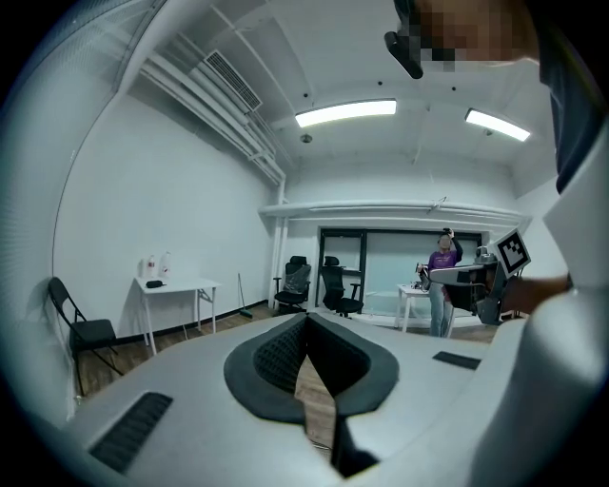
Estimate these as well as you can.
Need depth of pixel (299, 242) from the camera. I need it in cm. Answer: 309.0
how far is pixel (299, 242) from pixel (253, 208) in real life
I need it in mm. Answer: 1182
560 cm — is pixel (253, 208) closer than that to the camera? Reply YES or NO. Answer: YES
